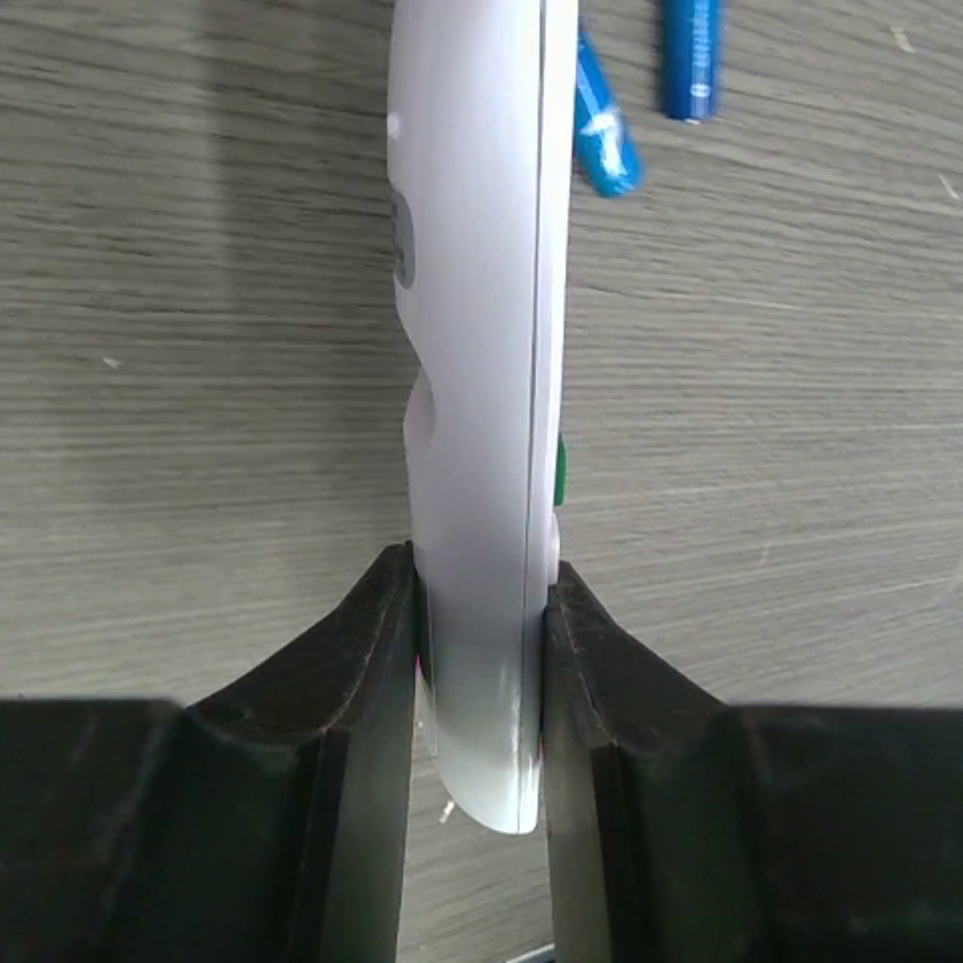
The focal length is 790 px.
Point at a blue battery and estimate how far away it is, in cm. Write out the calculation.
Position in the image: (699, 41)
Edge pixels: (665, 61), (719, 61)
Apparent size = 719 − 665 = 54 px
Real size ≈ 1.0 cm
Distance = focal length × real size ÷ apparent size = 790 × 1.0 ÷ 54 = 14.6 cm
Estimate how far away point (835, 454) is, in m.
0.240
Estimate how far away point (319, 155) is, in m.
0.131
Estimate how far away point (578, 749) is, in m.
0.078
